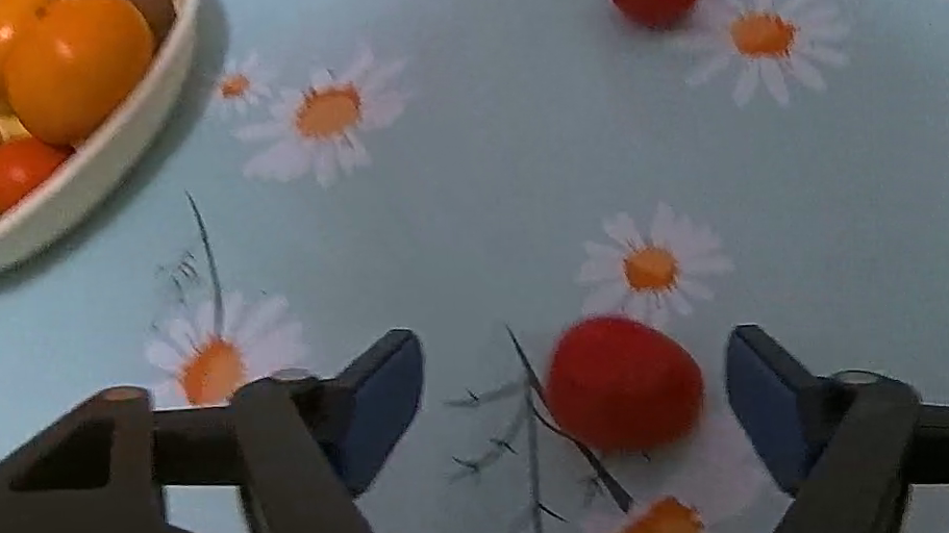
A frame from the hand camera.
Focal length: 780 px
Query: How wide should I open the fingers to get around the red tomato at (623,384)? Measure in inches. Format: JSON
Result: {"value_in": 1.4}
